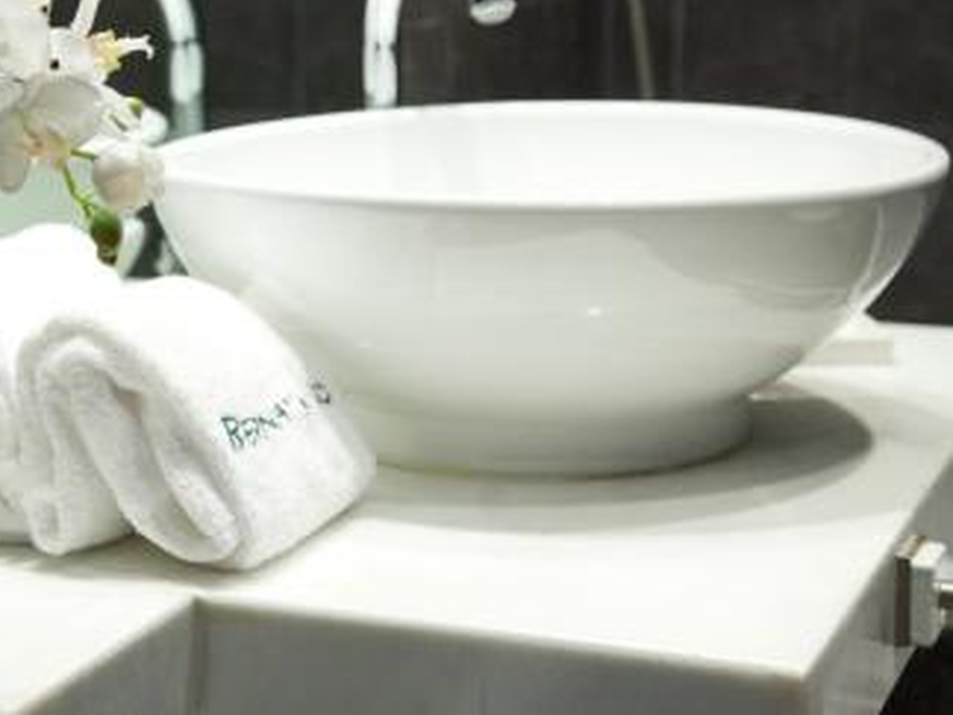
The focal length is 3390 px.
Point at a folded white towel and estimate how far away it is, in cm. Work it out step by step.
Position in the image: (183, 428)
Endpoints: (19, 372), (363, 486)
Size in pixels = √((363 − 19)² + (486 − 372)²) = 362 px
Actual size ≈ 16.5 cm
Distance from the camera = focal length × actual size ÷ size in pixels = 3390 × 16.5 ÷ 362 = 154.5 cm
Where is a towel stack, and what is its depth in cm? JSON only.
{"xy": [83, 404], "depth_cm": 153.1}
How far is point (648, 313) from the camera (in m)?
1.60
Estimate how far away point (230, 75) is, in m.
2.12
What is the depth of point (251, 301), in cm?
167.9
